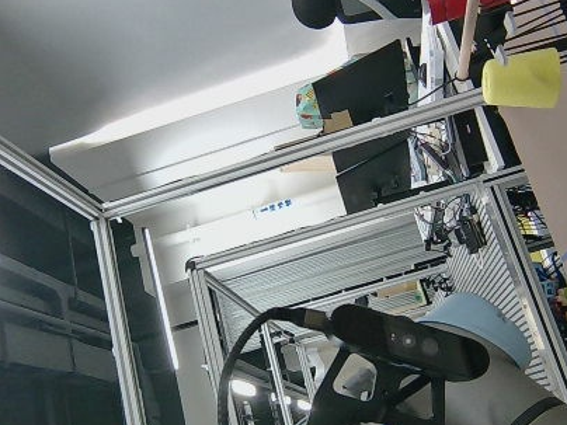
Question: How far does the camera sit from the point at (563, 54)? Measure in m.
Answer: 0.968 m.

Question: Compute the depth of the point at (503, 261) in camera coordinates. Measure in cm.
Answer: 190.9 cm.

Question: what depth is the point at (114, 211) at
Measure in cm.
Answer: 147.4 cm.

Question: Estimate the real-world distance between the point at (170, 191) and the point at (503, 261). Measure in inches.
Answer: 40.2 in.

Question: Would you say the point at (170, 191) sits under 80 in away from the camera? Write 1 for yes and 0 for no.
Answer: 1

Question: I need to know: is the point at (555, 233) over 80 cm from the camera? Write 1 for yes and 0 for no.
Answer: 1

